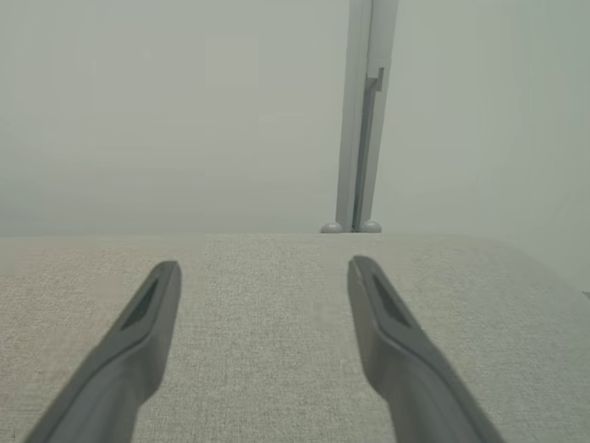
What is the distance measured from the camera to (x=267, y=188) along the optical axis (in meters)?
0.750

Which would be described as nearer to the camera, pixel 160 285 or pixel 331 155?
pixel 160 285

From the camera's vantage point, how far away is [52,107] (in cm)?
65.9

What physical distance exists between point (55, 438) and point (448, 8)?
2.444 ft

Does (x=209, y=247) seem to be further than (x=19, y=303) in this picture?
Yes

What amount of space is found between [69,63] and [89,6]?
9.3cm

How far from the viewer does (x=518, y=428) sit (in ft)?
0.789

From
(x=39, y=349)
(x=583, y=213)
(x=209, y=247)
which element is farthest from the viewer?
(x=583, y=213)

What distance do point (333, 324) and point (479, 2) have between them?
1.937 feet

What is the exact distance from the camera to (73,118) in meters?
0.669

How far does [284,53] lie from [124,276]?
18.03 inches

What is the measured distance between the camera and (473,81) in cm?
70.6

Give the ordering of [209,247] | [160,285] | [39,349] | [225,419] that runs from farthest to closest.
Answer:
[209,247] → [39,349] → [225,419] → [160,285]

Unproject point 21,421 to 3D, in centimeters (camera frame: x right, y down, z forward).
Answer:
(-15.1, 11.0, 21.1)

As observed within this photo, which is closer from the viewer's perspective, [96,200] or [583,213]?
[96,200]

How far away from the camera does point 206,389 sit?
0.791 ft

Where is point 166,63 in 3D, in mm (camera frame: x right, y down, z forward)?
(-205, -249, 650)

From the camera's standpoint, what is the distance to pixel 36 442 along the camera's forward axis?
0.056 m

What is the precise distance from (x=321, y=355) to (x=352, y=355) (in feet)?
0.069

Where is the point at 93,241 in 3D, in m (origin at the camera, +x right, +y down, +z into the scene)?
(-0.215, 0.022, 0.425)

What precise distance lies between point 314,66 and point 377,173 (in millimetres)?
215

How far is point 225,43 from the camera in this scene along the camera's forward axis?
0.647 m

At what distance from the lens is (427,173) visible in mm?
768
